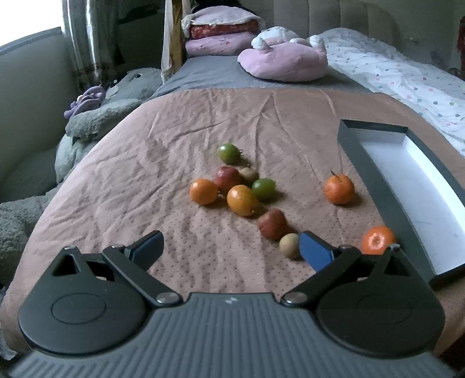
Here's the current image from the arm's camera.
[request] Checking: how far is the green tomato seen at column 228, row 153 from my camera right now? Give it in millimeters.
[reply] Approx. 323 mm.
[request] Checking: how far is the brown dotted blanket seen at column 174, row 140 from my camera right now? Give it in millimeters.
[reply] Approx. 383 mm.
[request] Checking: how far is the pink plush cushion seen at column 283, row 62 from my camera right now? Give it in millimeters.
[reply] Approx. 599 mm.
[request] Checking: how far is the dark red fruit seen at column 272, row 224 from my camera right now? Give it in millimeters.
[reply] Approx. 213 mm.
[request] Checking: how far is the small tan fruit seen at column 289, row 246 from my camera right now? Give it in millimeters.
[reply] Approx. 198 mm.
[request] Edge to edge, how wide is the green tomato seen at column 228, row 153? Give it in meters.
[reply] Approx. 0.04 m.
